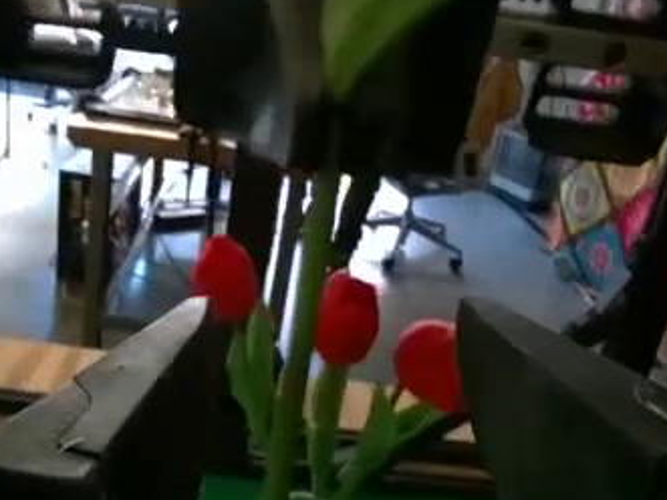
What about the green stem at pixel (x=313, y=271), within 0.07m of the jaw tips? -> yep
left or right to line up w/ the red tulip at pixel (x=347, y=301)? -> right
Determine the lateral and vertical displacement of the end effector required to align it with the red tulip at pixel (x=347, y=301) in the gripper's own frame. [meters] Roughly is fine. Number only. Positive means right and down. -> [0.02, 0.08]
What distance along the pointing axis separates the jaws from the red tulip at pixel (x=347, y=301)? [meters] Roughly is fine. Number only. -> 0.16
